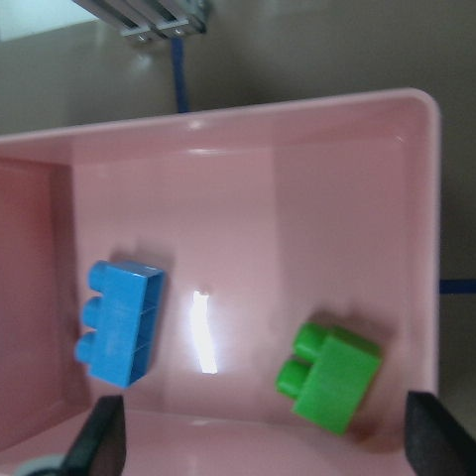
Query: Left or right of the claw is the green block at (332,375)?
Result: right
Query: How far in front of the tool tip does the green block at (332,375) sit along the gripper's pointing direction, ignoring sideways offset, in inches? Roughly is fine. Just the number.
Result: 6
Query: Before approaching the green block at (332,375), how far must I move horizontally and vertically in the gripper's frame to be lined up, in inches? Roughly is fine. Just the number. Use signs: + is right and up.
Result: [2, -2]
